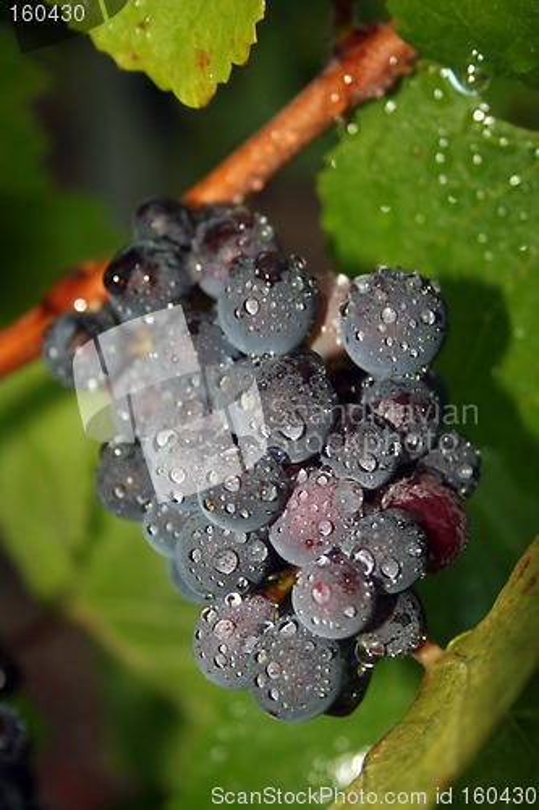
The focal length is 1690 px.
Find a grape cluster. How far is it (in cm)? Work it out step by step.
Pixel: (277, 452)
Endpoints: (165, 200), (364, 690)
Apparent span = √((364 − 165)² + (690 − 200)²) = 529 px
Real span ≈ 6.9 cm
Depth = focal length × real span / apparent span = 1690 × 6.9 / 529 = 22.0 cm
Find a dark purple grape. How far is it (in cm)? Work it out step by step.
Pixel: (295, 402)
Endpoints: (290, 352), (303, 460)
Apparent span = √((303 − 290)² + (460 − 352)²) = 109 px
Real span ≈ 1.4 cm
Depth = focal length × real span / apparent span = 1690 × 1.4 / 109 = 21.7 cm
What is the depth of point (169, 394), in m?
0.230
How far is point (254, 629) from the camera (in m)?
0.217
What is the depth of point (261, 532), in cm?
21.8
